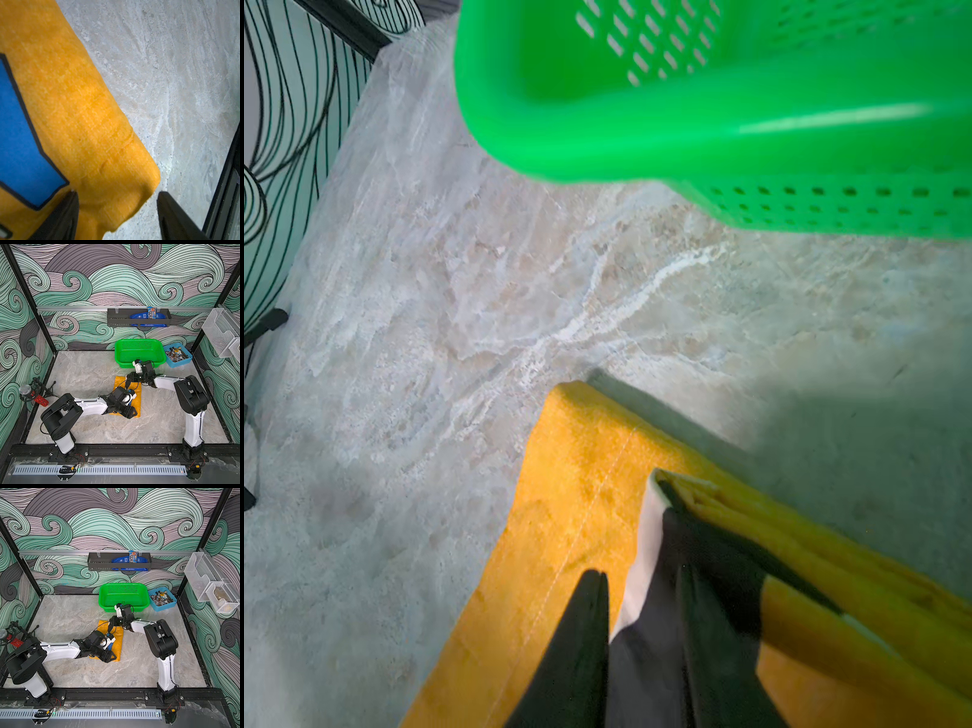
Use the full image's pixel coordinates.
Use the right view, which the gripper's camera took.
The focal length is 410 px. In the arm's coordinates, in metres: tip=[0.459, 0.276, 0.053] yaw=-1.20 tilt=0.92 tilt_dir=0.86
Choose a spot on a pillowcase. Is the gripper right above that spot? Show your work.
Pillowcase: pixel (575, 505)
Where the gripper would land: (658, 584)
Offset right in the image: about -0.051 m
Offset up in the image: about 0.018 m
Image right, in the arm's axes = (cos(yaw), sin(yaw)) = (cos(-1.20), sin(-1.20)) = (0.362, -0.932)
Image up, in the arm's axes = (-sin(yaw), cos(yaw)) = (0.932, 0.362)
Move = offset right * image right + offset up * image up = -0.051 * (0.362, -0.932) + 0.018 * (0.932, 0.362) = (-0.002, 0.054) m
Goal = tip + move = (0.459, 0.276) + (-0.002, 0.054) = (0.457, 0.330) m
Length of the move = sqrt((-0.002)^2 + 0.054^2) = 0.054 m
Lined up (within 0.02 m)? 0.054 >= 0.02, so no
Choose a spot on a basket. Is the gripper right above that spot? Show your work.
Basket: pixel (797, 126)
Where the gripper would land: (658, 584)
Offset right in the image: about 0.051 m
Offset up in the image: about 0.068 m
Image right, in the arm's axes = (cos(yaw), sin(yaw)) = (cos(-1.20), sin(-1.20)) = (0.362, -0.932)
Image up, in the arm's axes = (-sin(yaw), cos(yaw)) = (0.932, 0.362)
Move = offset right * image right + offset up * image up = 0.051 * (0.362, -0.932) + 0.068 * (0.932, 0.362) = (0.082, -0.023) m
Goal = tip + move = (0.459, 0.276) + (0.082, -0.023) = (0.541, 0.253) m
Length of the move = sqrt(0.082^2 + (-0.023)^2) = 0.085 m
Lined up (within 0.02 m)? 0.085 >= 0.02, so no
